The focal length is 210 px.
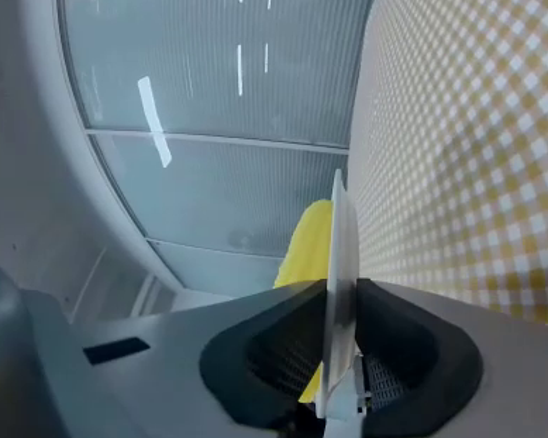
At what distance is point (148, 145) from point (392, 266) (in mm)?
1365

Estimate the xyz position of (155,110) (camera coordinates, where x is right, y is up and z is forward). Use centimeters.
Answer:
(-63.5, 51.0, 100.2)

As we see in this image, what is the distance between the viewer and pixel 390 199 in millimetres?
300

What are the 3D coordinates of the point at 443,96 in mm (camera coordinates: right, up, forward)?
(166, 122, 145)

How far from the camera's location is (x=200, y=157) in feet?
3.818

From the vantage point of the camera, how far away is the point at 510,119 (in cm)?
7.0

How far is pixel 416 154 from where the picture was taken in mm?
214

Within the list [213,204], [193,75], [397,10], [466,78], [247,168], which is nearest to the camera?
[466,78]

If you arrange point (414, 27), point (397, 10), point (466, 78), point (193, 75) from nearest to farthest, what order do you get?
point (466, 78) < point (414, 27) < point (397, 10) < point (193, 75)

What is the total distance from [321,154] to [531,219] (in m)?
0.989

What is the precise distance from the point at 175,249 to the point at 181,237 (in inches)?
11.23

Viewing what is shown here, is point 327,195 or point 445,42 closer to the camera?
point 445,42

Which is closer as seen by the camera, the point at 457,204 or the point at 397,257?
the point at 457,204

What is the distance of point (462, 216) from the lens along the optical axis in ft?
0.425

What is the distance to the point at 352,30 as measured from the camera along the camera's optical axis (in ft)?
1.785

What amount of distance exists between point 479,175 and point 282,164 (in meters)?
1.023

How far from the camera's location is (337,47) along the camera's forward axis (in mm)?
609

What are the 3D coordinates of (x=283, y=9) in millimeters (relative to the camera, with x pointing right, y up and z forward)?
(-23, 735, 553)

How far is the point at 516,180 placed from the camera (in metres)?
0.074

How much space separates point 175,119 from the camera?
1017 millimetres

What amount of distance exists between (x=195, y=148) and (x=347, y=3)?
0.987m

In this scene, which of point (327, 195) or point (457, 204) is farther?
point (327, 195)

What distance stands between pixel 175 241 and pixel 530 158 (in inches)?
84.92
